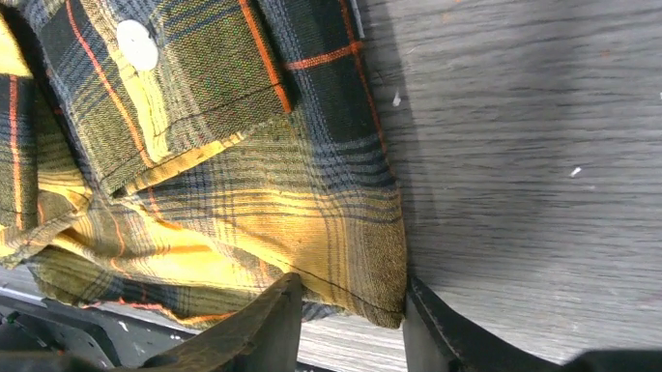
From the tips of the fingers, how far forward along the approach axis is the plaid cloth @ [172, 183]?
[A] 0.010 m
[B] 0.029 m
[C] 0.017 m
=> B
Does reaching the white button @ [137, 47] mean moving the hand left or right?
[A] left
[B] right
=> A
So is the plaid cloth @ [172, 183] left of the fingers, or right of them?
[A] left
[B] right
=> A
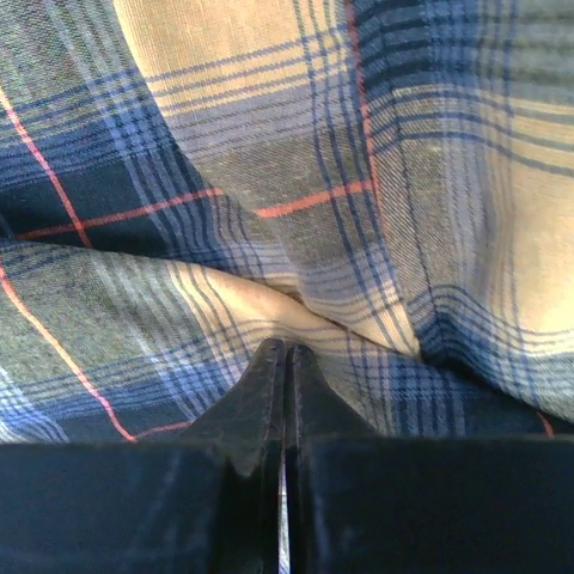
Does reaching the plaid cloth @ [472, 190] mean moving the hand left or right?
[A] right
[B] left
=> A
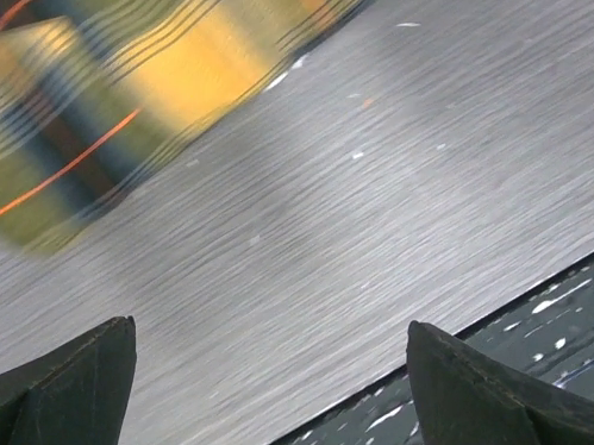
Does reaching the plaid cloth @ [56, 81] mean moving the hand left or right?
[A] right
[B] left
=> B
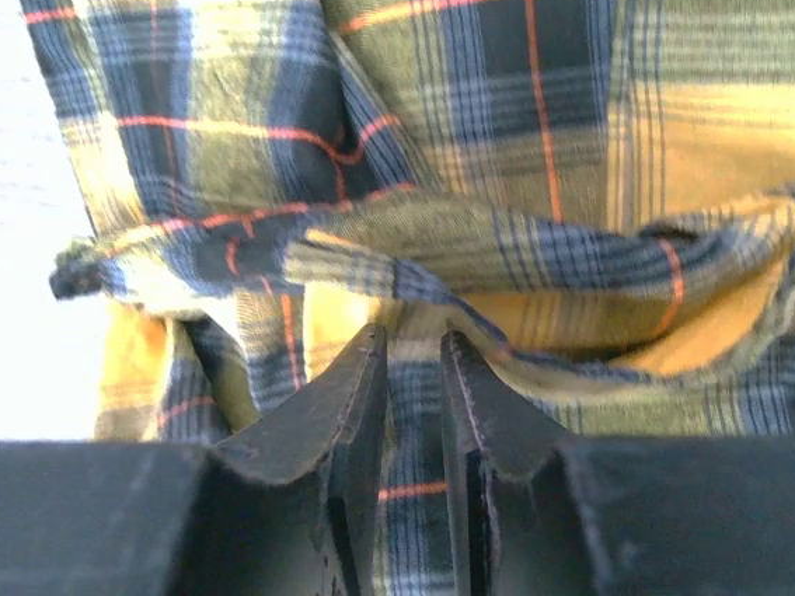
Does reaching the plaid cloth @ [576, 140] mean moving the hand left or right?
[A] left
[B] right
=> B
